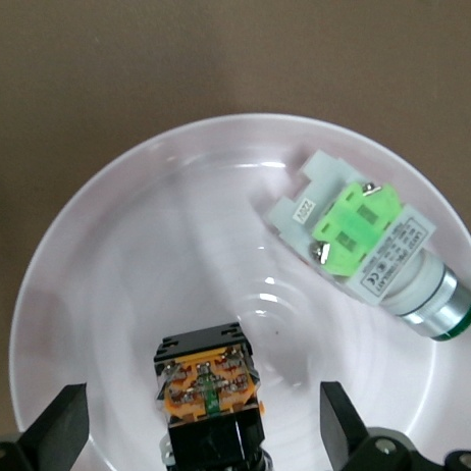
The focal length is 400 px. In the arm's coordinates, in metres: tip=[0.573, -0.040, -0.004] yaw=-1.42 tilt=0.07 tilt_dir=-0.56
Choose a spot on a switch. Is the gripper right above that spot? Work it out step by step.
Switch: pixel (207, 393)
Spot straight below the gripper: (203, 389)
Offset right in the image ≈ 0.002 m
Offset up in the image ≈ 0.011 m
Image right, in the arm's axes = (cos(yaw), sin(yaw)) = (cos(-1.42), sin(-1.42)) = (0.150, -0.989)
Image up, in the arm's axes = (-sin(yaw), cos(yaw)) = (0.989, 0.150)
Move = offset right · image right + offset up · image up = 0.002 · (0.150, -0.989) + 0.011 · (0.989, 0.150) = (0.011, 0.000) m
New position = tip + move = (0.573, -0.040) + (0.011, 0.000) = (0.584, -0.040) m
Length of the move = √(0.011² + 0.000²) = 0.011 m
Lined up (within 0.02 m)? 0.011 < 0.02, so yes
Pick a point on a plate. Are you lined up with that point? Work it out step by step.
Plate: pixel (136, 255)
Spot straight below the gripper: (203, 389)
Offset right in the image ≈ -0.026 m
Offset up in the image ≈ 0.058 m
Image right, in the arm's axes = (cos(yaw), sin(yaw)) = (cos(-1.42), sin(-1.42)) = (0.150, -0.989)
Image up, in the arm's axes = (-sin(yaw), cos(yaw)) = (0.989, 0.150)
Move = offset right · image right + offset up · image up = -0.026 · (0.150, -0.989) + 0.058 · (0.989, 0.150) = (0.053, 0.034) m
New position = tip + move = (0.573, -0.040) + (0.053, 0.034) = (0.626, -0.006) m
Length of the move = √(0.053² + 0.034²) = 0.063 m
Lined up (within 0.02 m)? 0.063 ≥ 0.02, so no
